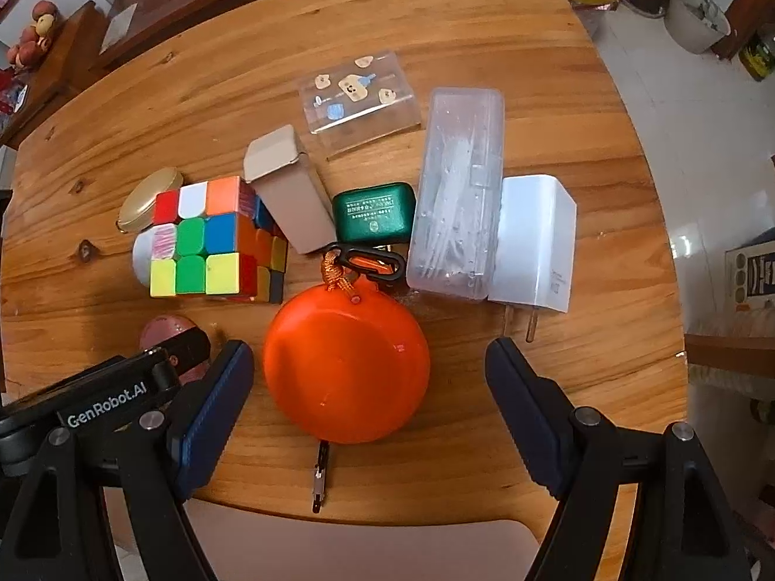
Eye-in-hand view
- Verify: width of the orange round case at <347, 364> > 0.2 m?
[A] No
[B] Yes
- A
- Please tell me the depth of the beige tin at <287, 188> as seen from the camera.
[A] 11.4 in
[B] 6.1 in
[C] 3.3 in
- B
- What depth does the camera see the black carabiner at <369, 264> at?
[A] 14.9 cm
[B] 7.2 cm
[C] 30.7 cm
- A
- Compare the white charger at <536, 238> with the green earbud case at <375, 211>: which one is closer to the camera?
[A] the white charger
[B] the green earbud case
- A
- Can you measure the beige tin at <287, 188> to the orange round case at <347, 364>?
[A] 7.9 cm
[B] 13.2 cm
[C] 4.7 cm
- A
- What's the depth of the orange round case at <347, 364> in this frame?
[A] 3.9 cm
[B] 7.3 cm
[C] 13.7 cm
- C
